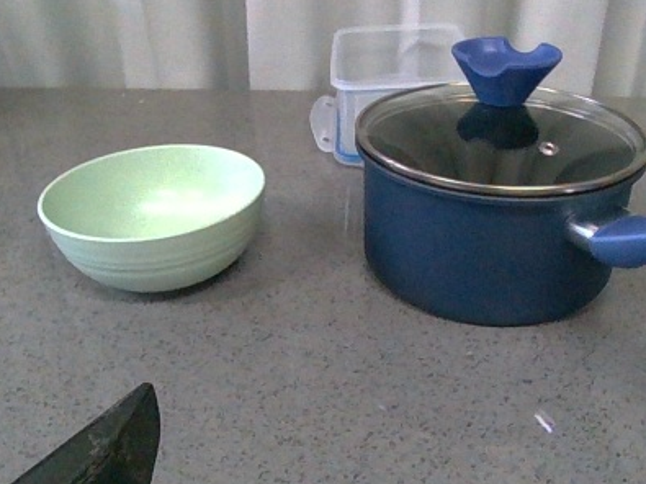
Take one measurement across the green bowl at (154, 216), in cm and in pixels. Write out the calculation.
Real span ≈ 11.9 cm
Edge pixels: (46, 230), (261, 208)
Span in pixels = sqrt((261 - 46)^2 + (230 - 208)^2) = 216 px
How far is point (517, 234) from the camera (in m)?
0.332
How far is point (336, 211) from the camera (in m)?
0.494
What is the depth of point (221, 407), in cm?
31.7
